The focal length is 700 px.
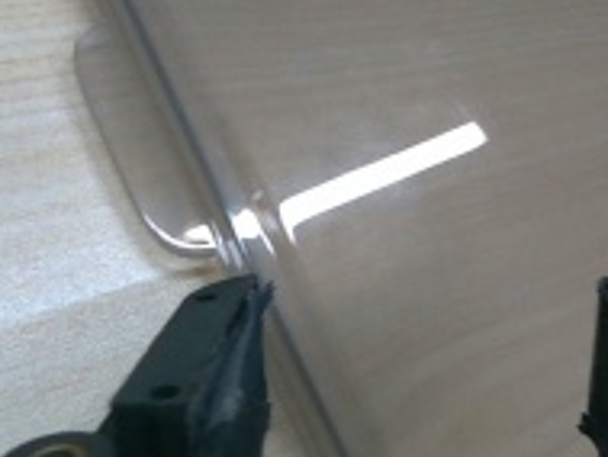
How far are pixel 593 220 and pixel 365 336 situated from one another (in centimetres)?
7.6

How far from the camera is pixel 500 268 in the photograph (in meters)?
0.15

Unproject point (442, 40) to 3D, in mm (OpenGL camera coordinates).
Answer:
(34, 45, -170)

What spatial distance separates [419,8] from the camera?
0.17m

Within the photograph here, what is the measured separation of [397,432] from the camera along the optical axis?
0.391 ft

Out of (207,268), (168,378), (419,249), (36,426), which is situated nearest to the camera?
(168,378)

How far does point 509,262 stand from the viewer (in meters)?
0.15

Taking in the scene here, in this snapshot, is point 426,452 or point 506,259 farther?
point 506,259

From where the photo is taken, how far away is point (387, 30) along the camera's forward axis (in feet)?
0.53

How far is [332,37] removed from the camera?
0.506ft

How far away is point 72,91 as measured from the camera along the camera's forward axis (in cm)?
12.3

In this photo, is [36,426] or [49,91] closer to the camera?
[36,426]

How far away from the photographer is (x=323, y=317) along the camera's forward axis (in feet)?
0.41

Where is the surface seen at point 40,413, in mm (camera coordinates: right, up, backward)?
(-36, -26, -99)

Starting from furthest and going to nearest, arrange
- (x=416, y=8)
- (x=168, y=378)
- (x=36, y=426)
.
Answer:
(x=416, y=8), (x=36, y=426), (x=168, y=378)

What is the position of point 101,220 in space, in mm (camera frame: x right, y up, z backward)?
(-32, 1, -115)

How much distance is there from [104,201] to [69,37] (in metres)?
0.03

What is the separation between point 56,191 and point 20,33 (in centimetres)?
2.9

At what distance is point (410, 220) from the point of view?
0.463 ft

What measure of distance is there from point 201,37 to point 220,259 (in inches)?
1.80

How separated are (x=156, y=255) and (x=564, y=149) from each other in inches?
4.29
